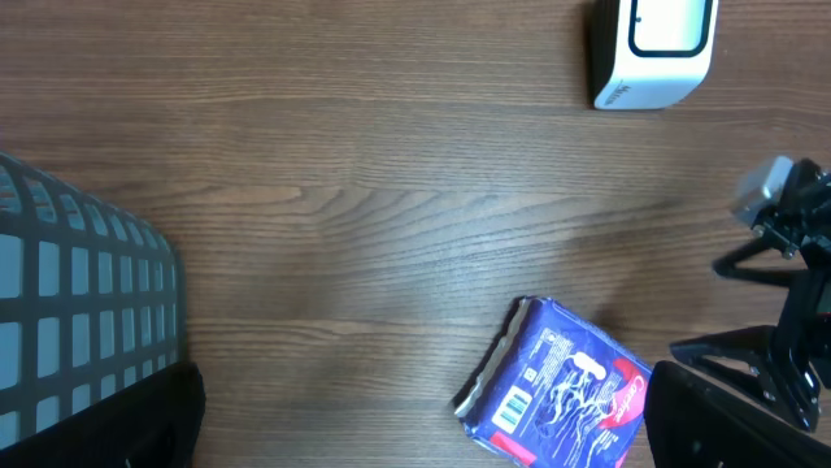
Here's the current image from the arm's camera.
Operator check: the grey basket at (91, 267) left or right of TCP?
left
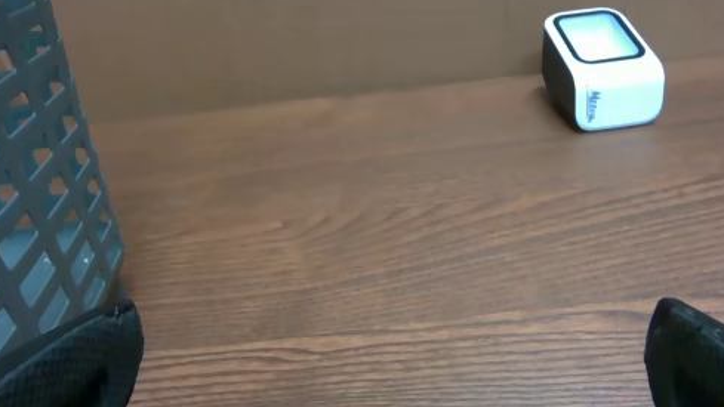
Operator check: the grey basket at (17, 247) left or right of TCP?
left
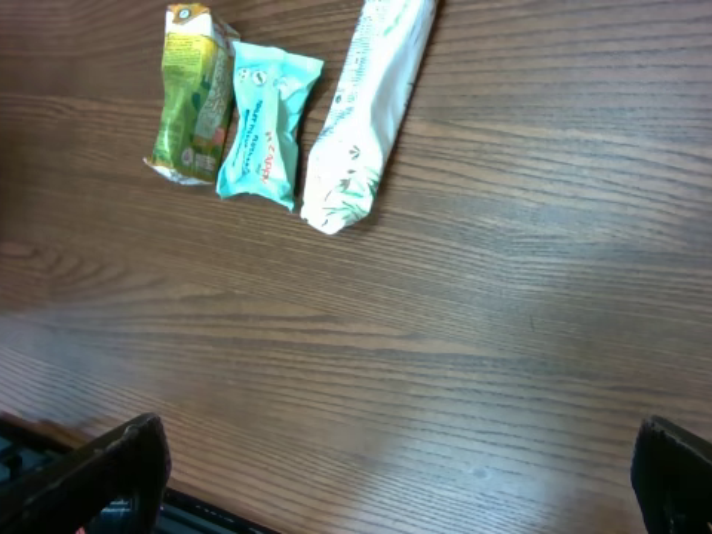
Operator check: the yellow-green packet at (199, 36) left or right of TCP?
left
